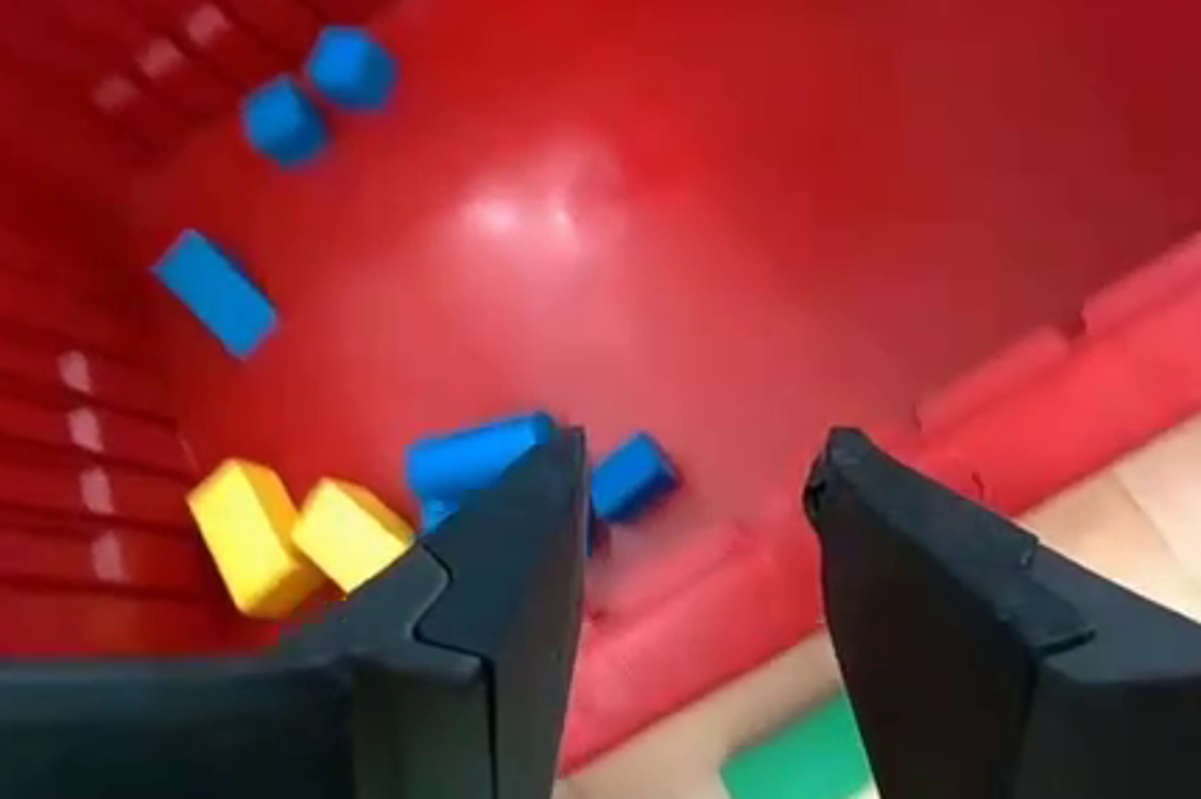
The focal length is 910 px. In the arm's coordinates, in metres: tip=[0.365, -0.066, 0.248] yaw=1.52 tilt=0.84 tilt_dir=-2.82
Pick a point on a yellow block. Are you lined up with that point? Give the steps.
Yellow block: pixel (241, 507)
Spot straight below the gripper: (924, 622)
Gap right in the image ≈ -0.282 m
Gap up in the image ≈ 0.053 m
Image right, in the arm's axes = (cos(yaw), sin(yaw)) = (cos(1.52), sin(1.52)) = (0.051, 0.999)
Image up, in the arm's axes = (-sin(yaw), cos(yaw)) = (-0.999, 0.051)
Move = gap right × image right + gap up × image up = -0.282 × (0.051, 0.999) + 0.053 × (-0.999, 0.051) = (-0.067, -0.279) m
New position = tip + move = (0.365, -0.066) + (-0.067, -0.279) = (0.298, -0.345) m
Length of the move = √((-0.067)² + (-0.279)²) = 0.287 m
Lined up (within 0.02 m)? 0.287 ≥ 0.02, so no
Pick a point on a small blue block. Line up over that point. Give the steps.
Small blue block: pixel (347, 65)
Spot straight below the gripper: (924, 622)
Gap right in the image ≈ -0.242 m
Gap up in the image ≈ 0.268 m
Image right, in the arm's axes = (cos(yaw), sin(yaw)) = (cos(1.52), sin(1.52)) = (0.051, 0.999)
Image up, in the arm's axes = (-sin(yaw), cos(yaw)) = (-0.999, 0.051)
Move = gap right × image right + gap up × image up = -0.242 × (0.051, 0.999) + 0.268 × (-0.999, 0.051) = (-0.280, -0.228) m
New position = tip + move = (0.365, -0.066) + (-0.280, -0.228) = (0.085, -0.294) m
Length of the move = √((-0.280)² + (-0.228)²) = 0.361 m
Lined up before moving (within 0.02 m)? 0.361 ≥ 0.02, so no
